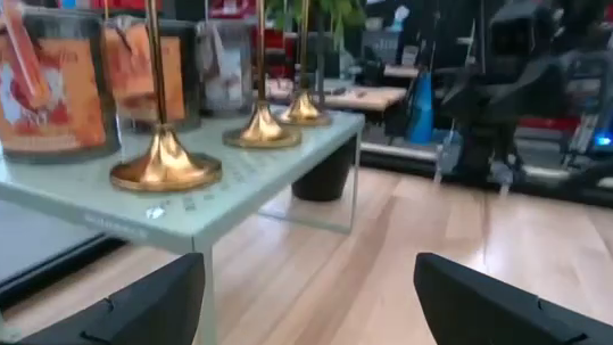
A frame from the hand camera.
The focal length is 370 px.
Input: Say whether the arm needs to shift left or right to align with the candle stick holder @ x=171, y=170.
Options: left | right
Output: left
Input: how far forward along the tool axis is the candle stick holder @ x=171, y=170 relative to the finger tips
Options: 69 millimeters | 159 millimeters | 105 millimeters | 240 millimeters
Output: 105 millimeters
